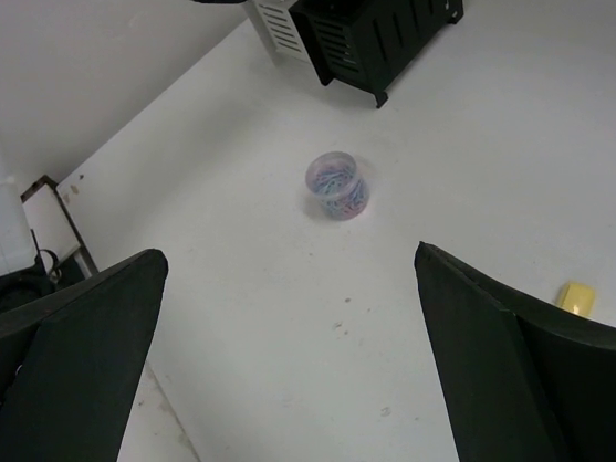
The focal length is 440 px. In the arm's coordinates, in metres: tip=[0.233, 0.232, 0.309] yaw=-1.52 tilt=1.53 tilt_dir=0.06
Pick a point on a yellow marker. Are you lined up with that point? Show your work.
Yellow marker: pixel (576, 298)
Where the gripper would land if it went straight down: (419, 418)
Offset right in the picture ≈ 0.143 m
Offset up in the picture ≈ 0.074 m
Picture right, in the arm's axes = (cos(yaw), sin(yaw)) = (cos(-1.52), sin(-1.52)) = (0.051, -0.999)
Picture up, in the arm's axes = (-sin(yaw), cos(yaw)) = (0.999, 0.051)
Move = offset right * picture right + offset up * picture up = 0.143 * (0.051, -0.999) + 0.074 * (0.999, 0.051) = (0.081, -0.139) m
Target = tip + move = (0.233, 0.232) + (0.081, -0.139) = (0.314, 0.093) m
Length of the move = sqrt(0.081^2 + (-0.139)^2) = 0.161 m
Lined up (within 0.02 m)? 0.161 >= 0.02, so no
